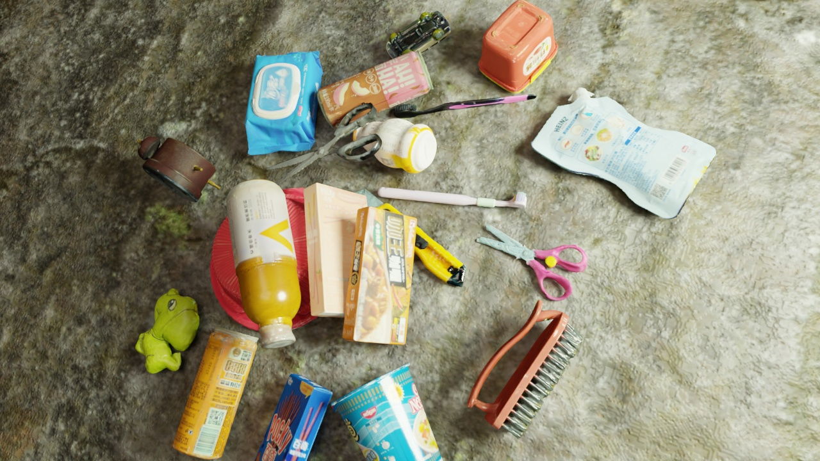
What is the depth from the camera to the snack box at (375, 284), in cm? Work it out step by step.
Opposite edges: (384, 210), (372, 343)
Real size parallel to the image plane ≈ 15.6 cm
Size in pixels = √((384 - 372)² + (343 - 210)²) = 134 px
Focal length ≈ 590 px
Depth = focal length × real size / size in pixels = 590 × 15.6 / 134 = 68.7 cm
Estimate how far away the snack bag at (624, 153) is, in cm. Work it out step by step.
Opposite edges: (551, 114), (695, 187)
Real size parallel to the image plane ≈ 19.4 cm
Size in pixels = √((695 - 551)² + (187 - 114)²) = 161 px
Depth = focal length × real size / size in pixels = 590 × 19.4 / 161 = 71.1 cm
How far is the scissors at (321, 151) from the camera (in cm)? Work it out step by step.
Opposite edges: (278, 181), (377, 113)
Real size parallel to the image plane ≈ 15.2 cm
Size in pixels = √((377 - 278)² + (181 - 113)²) = 120 px
Depth = focal length × real size / size in pixels = 590 × 15.2 / 120 = 74.7 cm
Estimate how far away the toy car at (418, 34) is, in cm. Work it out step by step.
Opposite edges: (389, 55), (445, 18)
Real size parallel to the image plane ≈ 9.3 cm
Size in pixels = √((445 - 389)² + (55 - 18)²) = 67 px
Depth = focal length × real size / size in pixels = 590 × 9.3 / 67 = 81.9 cm
